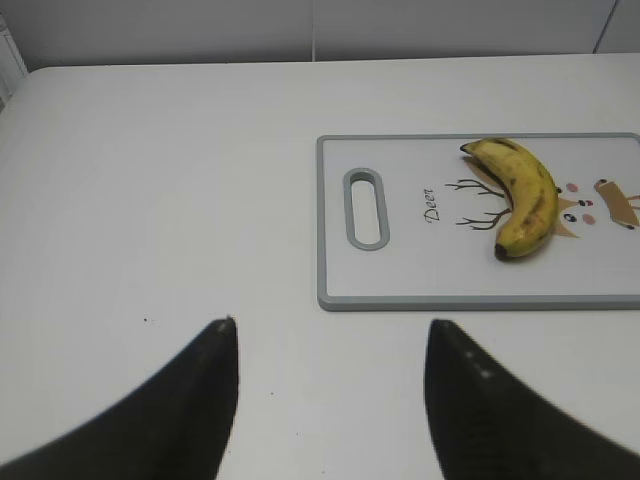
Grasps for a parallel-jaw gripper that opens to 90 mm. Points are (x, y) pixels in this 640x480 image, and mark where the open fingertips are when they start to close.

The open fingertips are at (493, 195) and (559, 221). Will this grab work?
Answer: Yes

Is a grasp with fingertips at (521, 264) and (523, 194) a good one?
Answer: No

